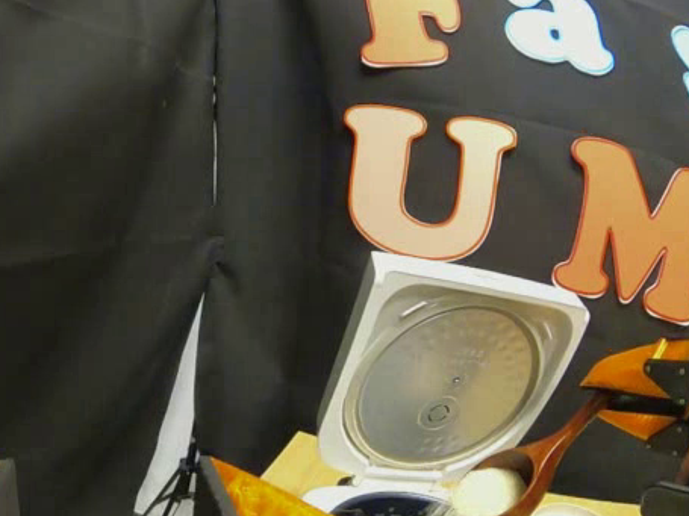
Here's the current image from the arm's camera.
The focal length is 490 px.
Which is nearer to us in this shot, pixel x=355, y=115 or pixel x=424, y=480?
(A) pixel x=355, y=115
(B) pixel x=424, y=480
-> (B) pixel x=424, y=480
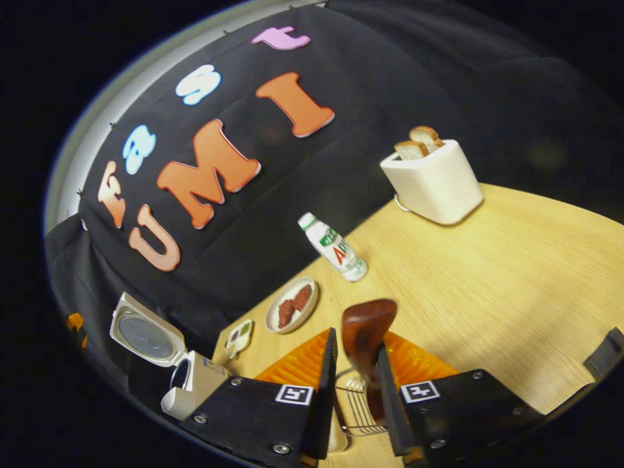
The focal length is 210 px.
Which is nearer to us in this shot, pixel x=301, y=382 or pixel x=284, y=139?
(A) pixel x=284, y=139
(B) pixel x=301, y=382
-> (B) pixel x=301, y=382
